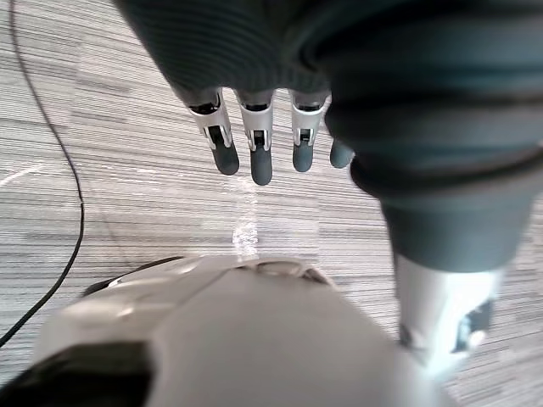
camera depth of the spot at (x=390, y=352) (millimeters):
98
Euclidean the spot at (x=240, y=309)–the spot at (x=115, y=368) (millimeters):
68
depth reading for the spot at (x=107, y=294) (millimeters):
202
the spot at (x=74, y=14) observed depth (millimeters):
493
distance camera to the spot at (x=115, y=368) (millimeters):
73
